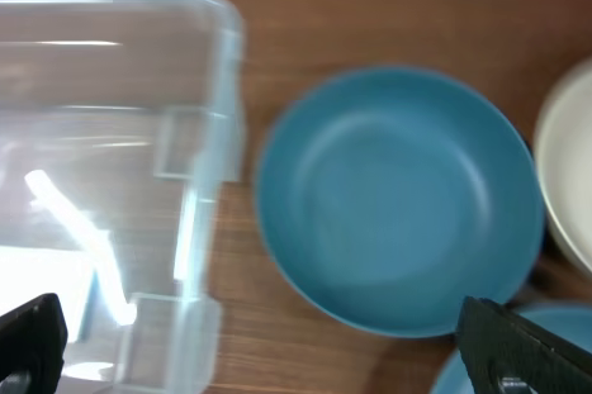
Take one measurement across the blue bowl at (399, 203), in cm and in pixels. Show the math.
True size ≈ 19.9 cm
Edges: (280, 269), (516, 134)
Apparent size = √((516 - 280)² + (269 - 134)²) = 272 px
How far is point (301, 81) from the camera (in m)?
0.391
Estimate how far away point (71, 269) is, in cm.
35.1
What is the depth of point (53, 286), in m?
0.347
